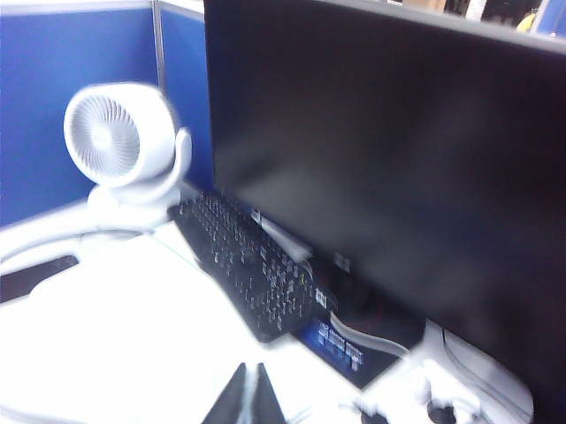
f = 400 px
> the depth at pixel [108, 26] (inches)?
Pixel [108, 26] is at a depth of 33.5 inches.
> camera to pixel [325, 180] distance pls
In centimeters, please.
In this image, the depth of pixel [325, 180] is roughly 56.3 centimeters.
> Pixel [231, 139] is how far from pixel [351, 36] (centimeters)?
Between pixel [351, 36] and pixel [231, 139], the distance is 29.2 centimeters.
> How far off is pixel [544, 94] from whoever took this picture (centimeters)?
Looking through the camera, pixel [544, 94] is about 35.0 centimeters away.
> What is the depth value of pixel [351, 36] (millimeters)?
Pixel [351, 36] sits 442 millimeters from the camera.
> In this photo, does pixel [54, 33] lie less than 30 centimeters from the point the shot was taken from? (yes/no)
no
